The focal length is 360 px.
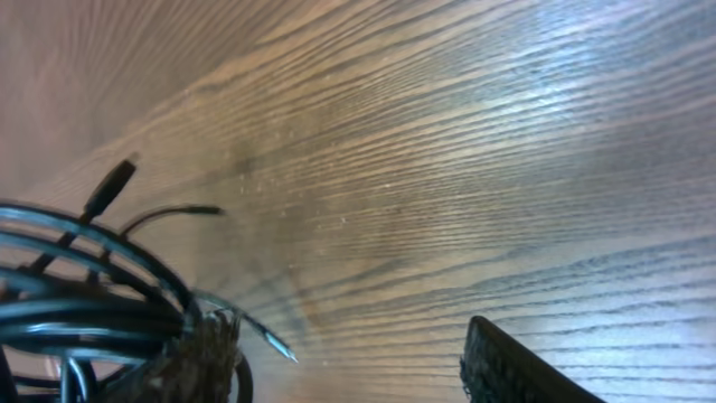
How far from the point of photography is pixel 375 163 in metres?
0.221

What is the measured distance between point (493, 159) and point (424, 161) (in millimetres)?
37

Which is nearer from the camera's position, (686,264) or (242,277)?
(686,264)

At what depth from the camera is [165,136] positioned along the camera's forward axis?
1.091ft

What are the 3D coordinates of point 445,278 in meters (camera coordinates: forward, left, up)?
(0.214, -0.054, -0.046)

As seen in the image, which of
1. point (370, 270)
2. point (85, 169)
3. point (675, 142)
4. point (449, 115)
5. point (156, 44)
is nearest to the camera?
point (675, 142)

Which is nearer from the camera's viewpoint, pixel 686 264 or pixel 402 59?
pixel 686 264

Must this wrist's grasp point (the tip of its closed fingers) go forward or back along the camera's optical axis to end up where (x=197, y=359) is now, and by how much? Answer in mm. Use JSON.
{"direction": "back", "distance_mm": 26}

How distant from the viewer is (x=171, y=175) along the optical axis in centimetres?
34.2

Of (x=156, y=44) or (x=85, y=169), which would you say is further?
(x=85, y=169)

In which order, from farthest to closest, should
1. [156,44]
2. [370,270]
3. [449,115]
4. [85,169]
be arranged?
1. [85,169]
2. [156,44]
3. [370,270]
4. [449,115]

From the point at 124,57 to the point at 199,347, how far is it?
1.189 feet

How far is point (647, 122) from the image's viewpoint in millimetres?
147

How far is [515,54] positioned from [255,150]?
18.6 centimetres

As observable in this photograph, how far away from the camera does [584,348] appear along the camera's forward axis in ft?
0.597

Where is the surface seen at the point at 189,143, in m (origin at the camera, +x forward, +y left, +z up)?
(0.315, 0.144, 0.048)

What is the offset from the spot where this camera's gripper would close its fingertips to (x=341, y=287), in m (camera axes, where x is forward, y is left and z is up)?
(0.166, 0.009, -0.028)

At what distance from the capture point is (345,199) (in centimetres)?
24.0

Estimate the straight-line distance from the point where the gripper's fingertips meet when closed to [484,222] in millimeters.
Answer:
123

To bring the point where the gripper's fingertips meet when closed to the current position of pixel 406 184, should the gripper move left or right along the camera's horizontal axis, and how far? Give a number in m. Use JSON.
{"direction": "right", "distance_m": 0.031}

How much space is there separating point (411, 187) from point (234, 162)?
15.2 cm

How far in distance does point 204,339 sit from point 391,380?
0.215 metres

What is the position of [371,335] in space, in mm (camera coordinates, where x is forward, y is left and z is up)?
(256, -12, -96)

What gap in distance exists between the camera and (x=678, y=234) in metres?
0.151

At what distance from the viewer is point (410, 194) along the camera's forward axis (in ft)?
0.699

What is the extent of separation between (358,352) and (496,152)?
0.573ft

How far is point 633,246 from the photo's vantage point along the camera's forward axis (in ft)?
0.525
